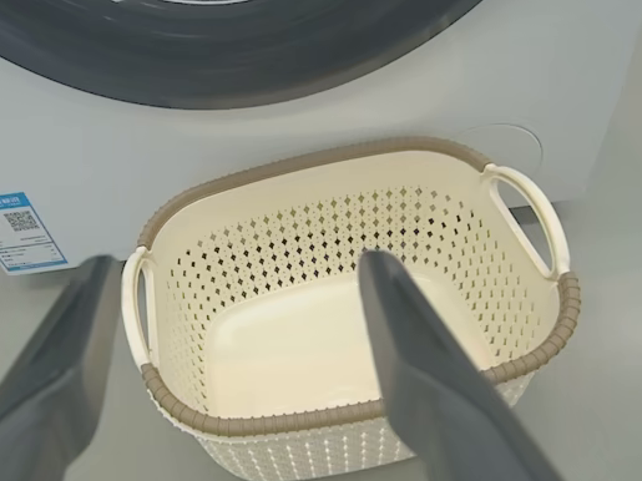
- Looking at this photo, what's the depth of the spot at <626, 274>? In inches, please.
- Approximately 22.5 inches
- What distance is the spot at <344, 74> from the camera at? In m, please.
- Approximately 0.404 metres
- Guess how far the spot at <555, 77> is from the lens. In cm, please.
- Approximately 48.5 centimetres
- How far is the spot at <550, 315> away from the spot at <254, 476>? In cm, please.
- Approximately 21.2 centimetres
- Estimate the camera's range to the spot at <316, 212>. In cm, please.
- Approximately 52.3 centimetres
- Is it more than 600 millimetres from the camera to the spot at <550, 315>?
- No
